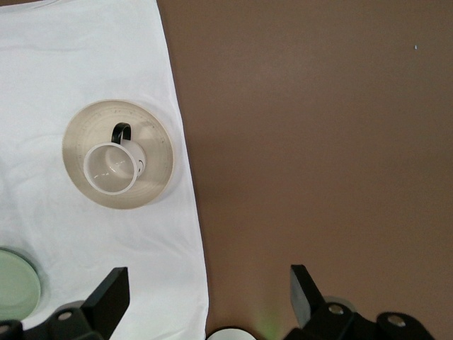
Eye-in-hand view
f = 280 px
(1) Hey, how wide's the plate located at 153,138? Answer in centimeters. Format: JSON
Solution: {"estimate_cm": 22.4}
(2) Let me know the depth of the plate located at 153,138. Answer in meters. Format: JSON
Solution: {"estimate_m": 0.566}
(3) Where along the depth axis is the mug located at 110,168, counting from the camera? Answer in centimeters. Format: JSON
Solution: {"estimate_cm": 57.9}
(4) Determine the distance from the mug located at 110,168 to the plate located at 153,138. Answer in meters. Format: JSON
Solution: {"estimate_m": 0.114}
